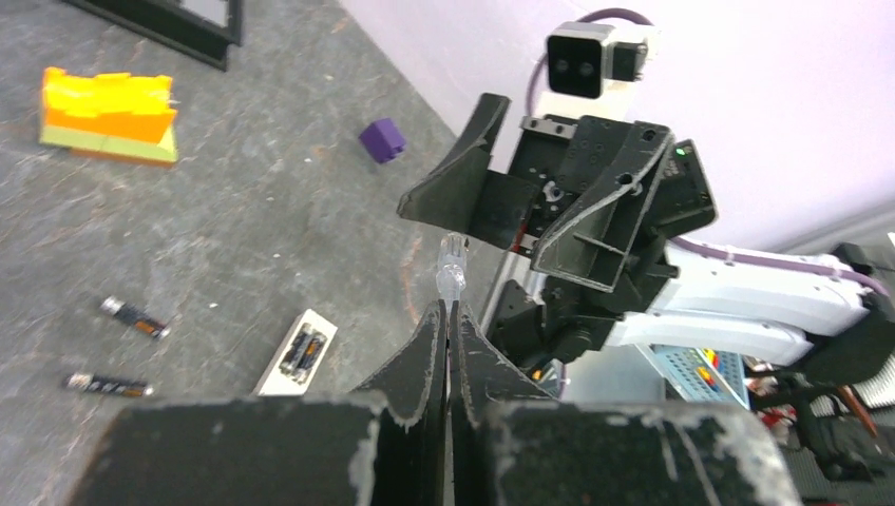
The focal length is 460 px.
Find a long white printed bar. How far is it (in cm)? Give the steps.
Location: (287, 378)
Opposite edges: (279, 349), (316, 371)
Size in pixels = sqrt((316 - 279)^2 + (371 - 349)^2) = 43 px
Real size ≈ 3.3 cm
Depth = focal length * real size / size in pixels = 460 * 3.3 / 43 = 35.3 cm
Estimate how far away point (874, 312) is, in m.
0.392
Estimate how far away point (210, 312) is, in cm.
33.5
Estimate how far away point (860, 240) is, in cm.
65.4
